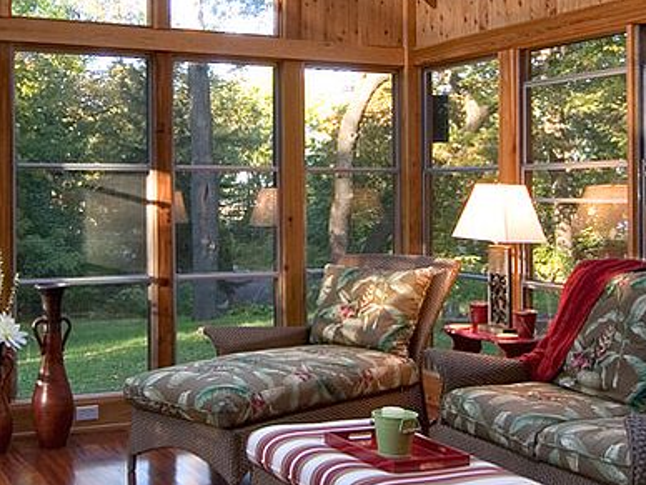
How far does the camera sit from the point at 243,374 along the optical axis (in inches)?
185

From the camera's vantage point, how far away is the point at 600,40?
5.61 metres

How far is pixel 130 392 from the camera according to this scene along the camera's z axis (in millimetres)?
4845

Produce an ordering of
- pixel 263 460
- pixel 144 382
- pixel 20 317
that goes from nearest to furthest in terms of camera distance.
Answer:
pixel 263 460, pixel 144 382, pixel 20 317

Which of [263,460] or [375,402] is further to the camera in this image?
[375,402]

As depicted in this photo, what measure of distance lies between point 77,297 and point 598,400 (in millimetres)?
2997

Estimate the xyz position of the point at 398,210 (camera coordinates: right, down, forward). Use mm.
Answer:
(499, -222, 6943)

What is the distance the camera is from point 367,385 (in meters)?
5.02

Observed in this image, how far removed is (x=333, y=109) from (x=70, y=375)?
238cm

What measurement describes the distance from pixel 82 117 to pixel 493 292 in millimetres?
2529

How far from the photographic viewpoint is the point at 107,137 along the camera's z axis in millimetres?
5927

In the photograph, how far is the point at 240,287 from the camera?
6.46m

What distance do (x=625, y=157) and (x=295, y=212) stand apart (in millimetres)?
2080

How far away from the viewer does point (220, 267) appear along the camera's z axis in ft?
20.9

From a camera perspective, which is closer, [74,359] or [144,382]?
[144,382]

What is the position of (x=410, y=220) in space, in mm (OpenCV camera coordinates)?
(573, -154, 6908)

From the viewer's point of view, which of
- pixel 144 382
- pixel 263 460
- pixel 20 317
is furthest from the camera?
pixel 20 317

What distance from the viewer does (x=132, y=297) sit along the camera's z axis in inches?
239

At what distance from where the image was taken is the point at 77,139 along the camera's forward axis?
5.84 m

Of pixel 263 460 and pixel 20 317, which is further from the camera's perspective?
pixel 20 317

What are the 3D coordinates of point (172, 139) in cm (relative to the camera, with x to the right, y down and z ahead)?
(-91, -62, 610)

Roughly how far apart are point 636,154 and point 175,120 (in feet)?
8.64

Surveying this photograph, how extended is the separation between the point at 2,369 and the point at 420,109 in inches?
126
